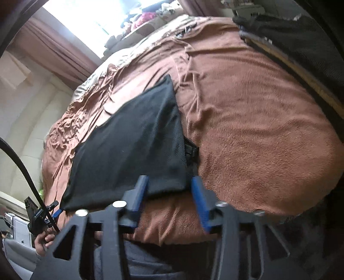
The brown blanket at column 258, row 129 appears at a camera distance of 157 millimetres.
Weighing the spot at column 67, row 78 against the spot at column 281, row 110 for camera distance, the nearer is the spot at column 281, row 110.
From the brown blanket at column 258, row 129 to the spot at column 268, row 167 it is 57 millimetres.
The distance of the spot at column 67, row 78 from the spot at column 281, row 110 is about 2107 millimetres.
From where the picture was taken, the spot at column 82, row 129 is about 664 millimetres away.
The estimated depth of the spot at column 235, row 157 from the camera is 159 millimetres.
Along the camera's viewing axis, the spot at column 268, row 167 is 129 millimetres out.
